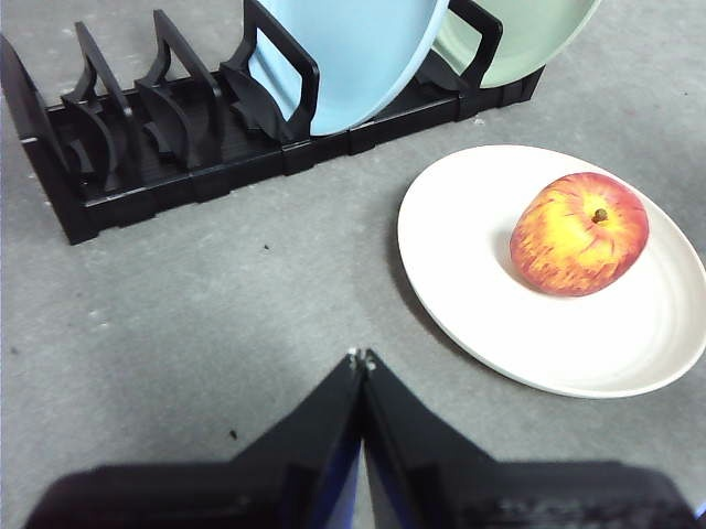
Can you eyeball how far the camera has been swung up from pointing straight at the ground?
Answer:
39°
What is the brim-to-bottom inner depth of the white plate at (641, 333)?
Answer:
2.2 centimeters
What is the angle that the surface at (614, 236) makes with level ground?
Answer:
19°
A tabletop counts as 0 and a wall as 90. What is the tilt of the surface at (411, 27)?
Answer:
61°
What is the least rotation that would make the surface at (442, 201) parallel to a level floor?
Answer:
28°
